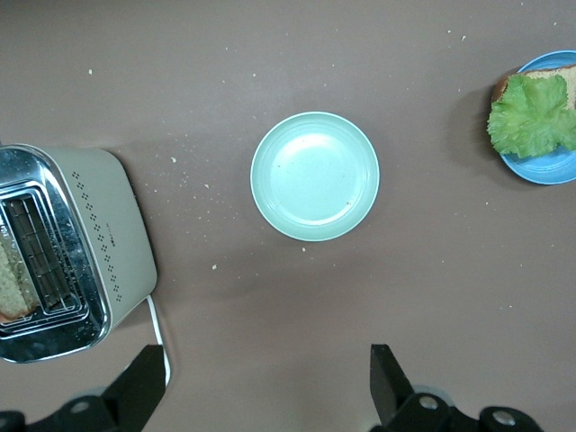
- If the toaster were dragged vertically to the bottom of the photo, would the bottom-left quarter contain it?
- yes
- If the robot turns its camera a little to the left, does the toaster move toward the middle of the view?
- yes
